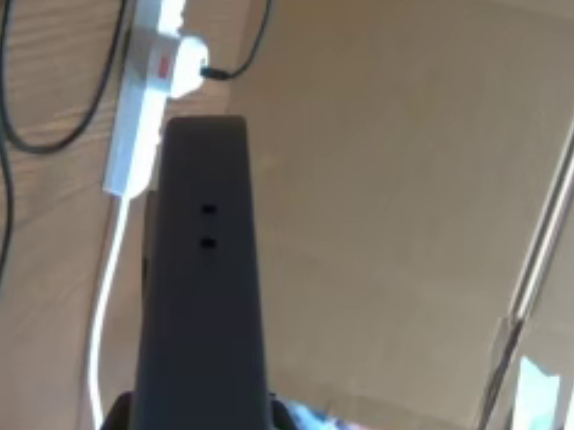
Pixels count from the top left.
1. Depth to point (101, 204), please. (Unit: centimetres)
70.1 centimetres
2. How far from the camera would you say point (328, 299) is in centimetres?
110.8 centimetres
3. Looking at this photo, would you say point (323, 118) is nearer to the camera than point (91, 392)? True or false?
false
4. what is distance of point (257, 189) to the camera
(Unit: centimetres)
108.5 centimetres
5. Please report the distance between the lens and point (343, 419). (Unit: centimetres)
115.2 centimetres
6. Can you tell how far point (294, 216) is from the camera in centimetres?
108.7 centimetres
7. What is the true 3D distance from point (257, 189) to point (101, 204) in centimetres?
40.4 centimetres
